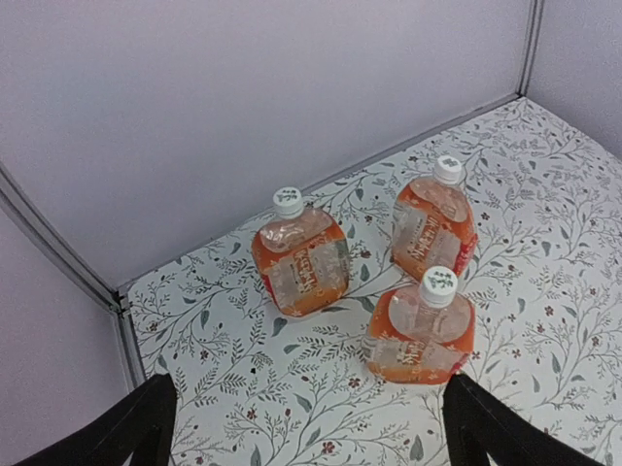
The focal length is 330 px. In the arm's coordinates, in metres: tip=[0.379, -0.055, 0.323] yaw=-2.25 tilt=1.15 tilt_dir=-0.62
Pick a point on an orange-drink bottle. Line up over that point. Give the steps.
Orange-drink bottle: at (434, 233)
Going straight down, the gripper lands at: (343, 444)
Gap right in the image ≈ 0.126 m
Gap up in the image ≈ 0.223 m
Image right, in the arm's axes = (cos(yaw), sin(yaw)) = (cos(-2.25), sin(-2.25)) = (-0.628, -0.778)
Image up, in the arm's axes = (-sin(yaw), cos(yaw)) = (0.778, -0.628)
Move = gap right * image right + gap up * image up = 0.126 * (-0.628, -0.778) + 0.223 * (0.778, -0.628) = (0.094, -0.238) m
New position = tip + move = (0.379, -0.055) + (0.094, -0.238) = (0.473, -0.293) m
Distance to move = sqrt(0.094^2 + (-0.238)^2) = 0.256 m
Lined up already (within 0.02 m)? 0.256 >= 0.02, so no
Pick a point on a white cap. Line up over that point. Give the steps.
White cap: at (288, 198)
Going straight down, the gripper lands at: (343, 444)
Gap right in the image ≈ -0.038 m
Gap up in the image ≈ 0.217 m
Image right, in the arm's axes = (cos(yaw), sin(yaw)) = (cos(-2.25), sin(-2.25)) = (-0.628, -0.778)
Image up, in the arm's axes = (-sin(yaw), cos(yaw)) = (0.778, -0.628)
Move = gap right * image right + gap up * image up = -0.038 * (-0.628, -0.778) + 0.217 * (0.778, -0.628) = (0.193, -0.107) m
New position = tip + move = (0.379, -0.055) + (0.193, -0.107) = (0.572, -0.162) m
Distance to move = sqrt(0.193^2 + (-0.107)^2) = 0.221 m
Lined up already (within 0.02 m)? 0.221 >= 0.02, so no
